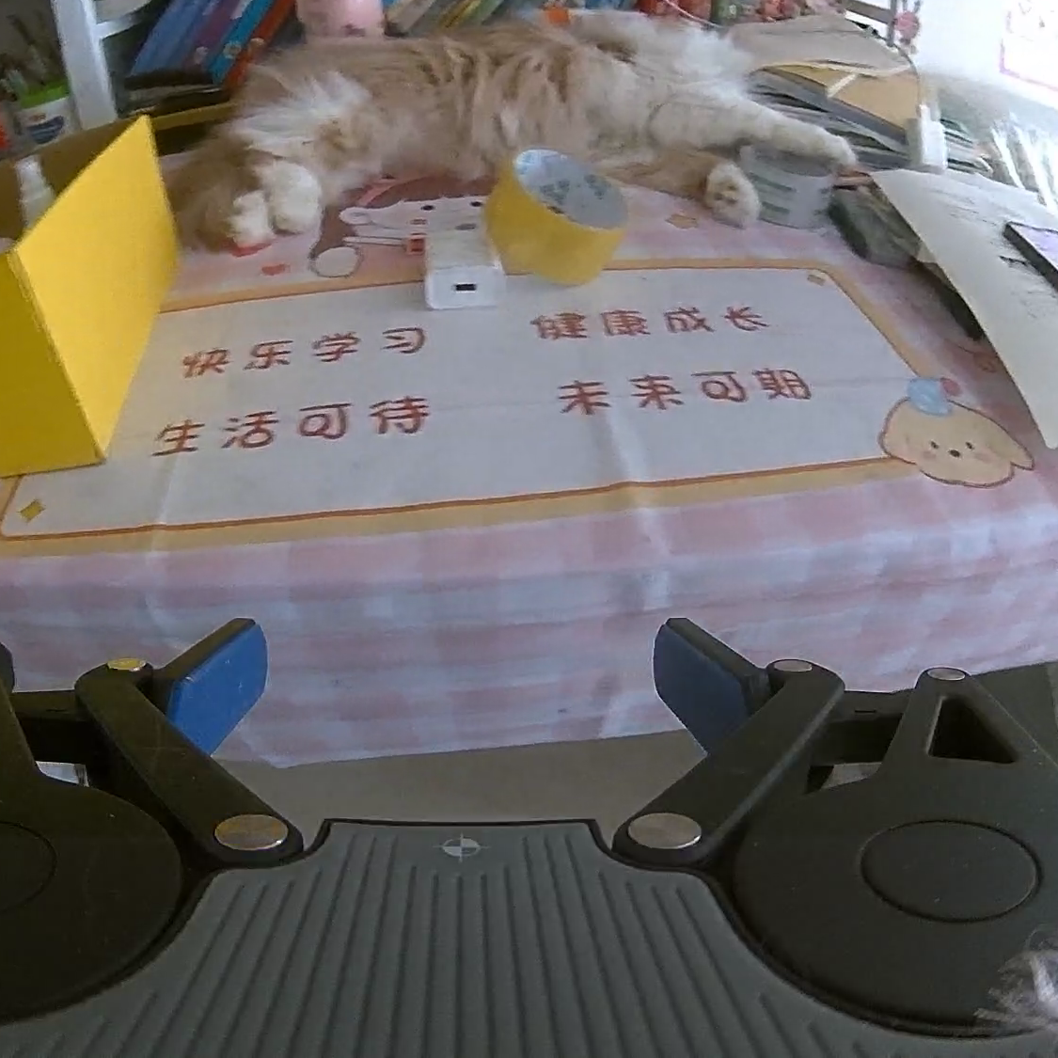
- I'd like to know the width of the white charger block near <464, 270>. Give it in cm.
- About 4.1 centimetres.
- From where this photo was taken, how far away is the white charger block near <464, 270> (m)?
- About 0.378 metres.
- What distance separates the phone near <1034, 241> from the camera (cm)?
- About 34.7 centimetres.
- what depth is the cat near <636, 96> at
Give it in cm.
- About 50.6 centimetres.
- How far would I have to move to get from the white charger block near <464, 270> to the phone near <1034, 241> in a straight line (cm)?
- About 40.1 centimetres.
